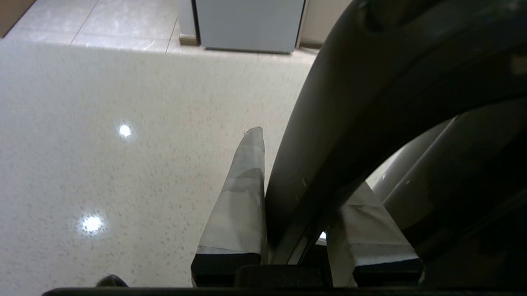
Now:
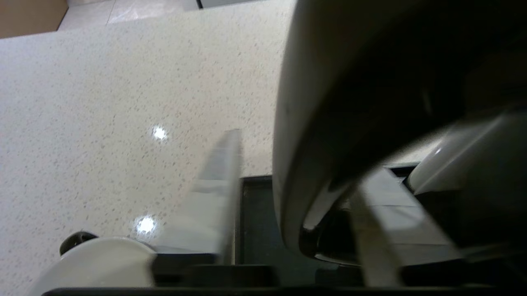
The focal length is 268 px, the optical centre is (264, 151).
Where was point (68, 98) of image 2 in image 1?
[79, 120]
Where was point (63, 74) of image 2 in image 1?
[75, 92]
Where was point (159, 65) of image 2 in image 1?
[172, 104]
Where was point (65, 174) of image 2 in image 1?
[72, 198]
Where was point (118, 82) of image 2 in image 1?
[131, 113]
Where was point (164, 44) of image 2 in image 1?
[178, 83]
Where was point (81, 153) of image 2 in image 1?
[90, 180]
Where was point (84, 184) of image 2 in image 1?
[91, 212]
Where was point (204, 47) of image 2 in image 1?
[215, 95]
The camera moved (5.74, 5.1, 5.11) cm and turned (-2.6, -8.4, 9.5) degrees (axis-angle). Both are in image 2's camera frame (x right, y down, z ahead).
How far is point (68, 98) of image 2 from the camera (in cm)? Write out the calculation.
In image 1: (79, 120)
Lens distortion: small
Without the rotation = (79, 120) rotated by (2.6, 8.4, -9.5) degrees = (128, 136)
Parallax in x = 128 − 68 = 60 px
Pixels from centre = 128 − 264 = -136 px
Depth = (focal length × move right − pixels from centre × move ahead) ÷ parallax = (268 × 5.74 − (-136) × 5.11) ÷ 60 = (1538.32 − (-694.96)) ÷ 60 = 2233.28 ÷ 60 = 37.2 cm
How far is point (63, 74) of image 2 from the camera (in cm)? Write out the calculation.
In image 1: (75, 92)
Lens distortion: small
Without the rotation = (75, 92) rotated by (2.6, 8.4, -9.5) degrees = (120, 111)
Parallax in x = 120 − 63 = 57 px
Pixels from centre = 120 − 264 = -144 px
Depth = (focal length × move right − pixels from centre × move ahead) ÷ parallax = (268 × 5.74 − (-144) × 5.11) ÷ 57 = (1538.32 − (-735.84)) ÷ 57 = 2274.16 ÷ 57 = 39.9 cm
